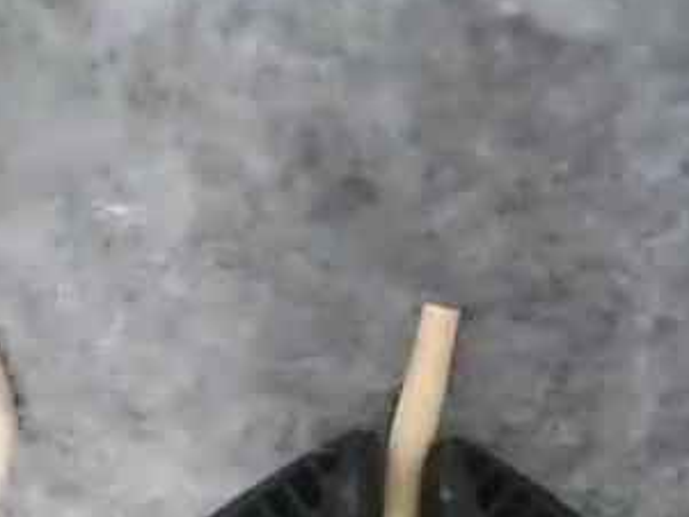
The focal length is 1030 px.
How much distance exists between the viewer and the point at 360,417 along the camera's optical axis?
4.84 inches

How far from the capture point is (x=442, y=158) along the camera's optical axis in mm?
117

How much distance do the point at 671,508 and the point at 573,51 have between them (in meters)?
0.05

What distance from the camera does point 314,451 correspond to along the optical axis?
0.395ft

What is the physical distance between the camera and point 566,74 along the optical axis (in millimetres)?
112

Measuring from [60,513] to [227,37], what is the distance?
0.06 m

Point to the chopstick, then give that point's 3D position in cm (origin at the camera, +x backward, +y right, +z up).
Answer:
(426, 353), at (-11.9, 0.9, -1.1)

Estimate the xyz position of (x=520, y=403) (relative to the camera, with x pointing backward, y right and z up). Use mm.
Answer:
(-117, 20, -17)

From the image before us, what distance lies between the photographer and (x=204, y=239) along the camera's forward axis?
0.414ft

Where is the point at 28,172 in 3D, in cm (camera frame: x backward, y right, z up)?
(-13.2, -3.8, 1.0)

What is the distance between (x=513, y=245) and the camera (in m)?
0.12

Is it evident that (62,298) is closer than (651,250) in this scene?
No

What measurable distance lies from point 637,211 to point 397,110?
29 mm

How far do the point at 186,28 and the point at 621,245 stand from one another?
2.20 inches

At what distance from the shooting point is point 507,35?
0.11 m

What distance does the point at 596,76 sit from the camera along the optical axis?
111 mm
